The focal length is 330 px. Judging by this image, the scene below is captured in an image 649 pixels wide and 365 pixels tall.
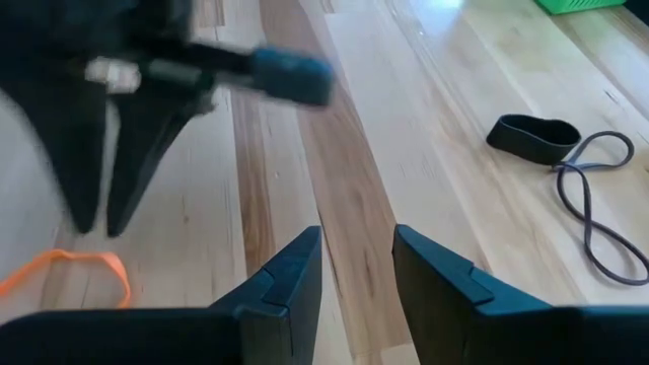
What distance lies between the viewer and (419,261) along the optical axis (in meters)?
0.080

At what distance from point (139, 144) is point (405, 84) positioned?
0.635 ft

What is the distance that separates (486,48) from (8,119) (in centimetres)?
36.6

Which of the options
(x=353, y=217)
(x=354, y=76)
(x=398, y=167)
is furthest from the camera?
(x=354, y=76)

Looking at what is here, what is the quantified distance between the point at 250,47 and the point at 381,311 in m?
0.224

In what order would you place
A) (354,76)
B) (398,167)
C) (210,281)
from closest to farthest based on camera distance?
(210,281), (398,167), (354,76)

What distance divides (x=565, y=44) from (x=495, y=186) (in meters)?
0.191

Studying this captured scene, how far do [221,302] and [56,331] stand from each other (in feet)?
0.090

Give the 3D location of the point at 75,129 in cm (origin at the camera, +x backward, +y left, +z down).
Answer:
(-13.9, 10.9, -2.3)

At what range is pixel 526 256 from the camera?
188 mm

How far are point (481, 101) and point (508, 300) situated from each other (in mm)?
226

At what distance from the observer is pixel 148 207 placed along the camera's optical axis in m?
0.189

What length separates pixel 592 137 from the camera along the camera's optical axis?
0.783ft

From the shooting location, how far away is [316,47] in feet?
0.904

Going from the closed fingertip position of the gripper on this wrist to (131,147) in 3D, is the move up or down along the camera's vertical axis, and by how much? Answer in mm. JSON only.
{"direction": "up", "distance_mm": 33}

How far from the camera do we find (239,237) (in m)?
0.183

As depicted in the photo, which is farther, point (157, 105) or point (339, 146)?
point (339, 146)

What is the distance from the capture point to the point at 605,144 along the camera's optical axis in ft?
0.782

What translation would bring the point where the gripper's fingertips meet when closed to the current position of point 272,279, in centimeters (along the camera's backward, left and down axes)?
(4.2, 2.3, 0.1)

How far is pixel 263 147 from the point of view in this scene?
217mm

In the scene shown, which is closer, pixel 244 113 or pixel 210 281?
pixel 210 281

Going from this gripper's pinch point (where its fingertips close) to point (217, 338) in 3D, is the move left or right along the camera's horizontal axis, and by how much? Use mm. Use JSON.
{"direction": "left", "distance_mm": 23}

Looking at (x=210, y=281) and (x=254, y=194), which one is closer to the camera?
(x=210, y=281)

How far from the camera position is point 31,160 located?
200 mm

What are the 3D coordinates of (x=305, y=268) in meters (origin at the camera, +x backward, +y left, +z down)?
(-0.072, 0.006, 0.019)

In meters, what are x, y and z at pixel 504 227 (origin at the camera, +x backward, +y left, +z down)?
(-0.197, -0.104, 0.027)

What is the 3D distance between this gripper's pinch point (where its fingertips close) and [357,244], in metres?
0.078
